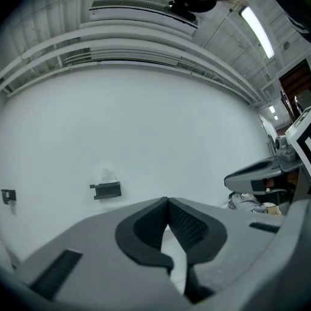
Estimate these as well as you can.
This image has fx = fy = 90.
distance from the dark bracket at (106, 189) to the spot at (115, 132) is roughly 43.0 cm
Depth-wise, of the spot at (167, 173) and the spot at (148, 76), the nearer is the spot at (167, 173).
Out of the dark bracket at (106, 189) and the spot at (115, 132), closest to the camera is the dark bracket at (106, 189).
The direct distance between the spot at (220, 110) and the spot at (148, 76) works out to 122.3 cm.
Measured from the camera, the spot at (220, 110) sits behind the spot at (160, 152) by 45.1 cm.
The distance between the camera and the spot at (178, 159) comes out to 76.0 cm.
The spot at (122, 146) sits 69.1 cm from the camera.
